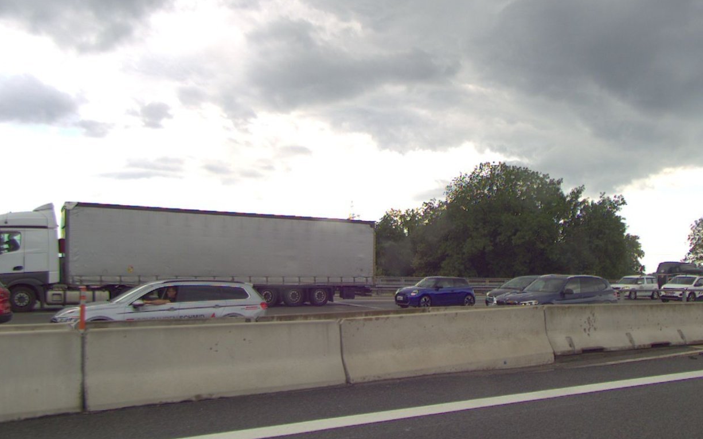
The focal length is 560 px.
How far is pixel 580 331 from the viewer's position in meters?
9.86

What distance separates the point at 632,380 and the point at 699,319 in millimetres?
5584

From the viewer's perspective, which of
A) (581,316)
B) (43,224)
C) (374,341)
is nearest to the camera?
(374,341)

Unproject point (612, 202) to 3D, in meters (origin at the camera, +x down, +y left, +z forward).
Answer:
(-2.19, -35.10, 76.38)

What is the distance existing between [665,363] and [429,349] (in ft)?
12.5

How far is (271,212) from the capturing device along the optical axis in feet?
82.7

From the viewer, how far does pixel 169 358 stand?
618 cm

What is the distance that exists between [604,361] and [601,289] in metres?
10.7

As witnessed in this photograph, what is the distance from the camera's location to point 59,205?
2117 cm

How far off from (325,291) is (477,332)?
58.6 ft

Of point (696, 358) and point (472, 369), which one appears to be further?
point (696, 358)

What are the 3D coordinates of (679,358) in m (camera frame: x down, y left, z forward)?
(2.24, -5.51, 9.37)

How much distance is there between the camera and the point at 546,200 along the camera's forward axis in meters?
79.2

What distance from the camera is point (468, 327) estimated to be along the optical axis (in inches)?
339

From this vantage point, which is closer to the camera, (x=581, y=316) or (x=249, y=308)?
(x=581, y=316)

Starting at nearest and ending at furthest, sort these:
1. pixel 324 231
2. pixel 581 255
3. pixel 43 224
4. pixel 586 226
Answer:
pixel 43 224 < pixel 324 231 < pixel 586 226 < pixel 581 255

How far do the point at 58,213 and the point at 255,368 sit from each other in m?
17.5

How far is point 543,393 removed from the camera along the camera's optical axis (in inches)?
263

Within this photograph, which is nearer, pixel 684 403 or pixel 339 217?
pixel 684 403

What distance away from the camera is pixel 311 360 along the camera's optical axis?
7.08 m

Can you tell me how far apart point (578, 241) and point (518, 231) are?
10282mm

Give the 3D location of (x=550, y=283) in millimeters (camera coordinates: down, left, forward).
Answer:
(2167, -6978, 19741)

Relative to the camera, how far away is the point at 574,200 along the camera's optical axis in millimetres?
79999
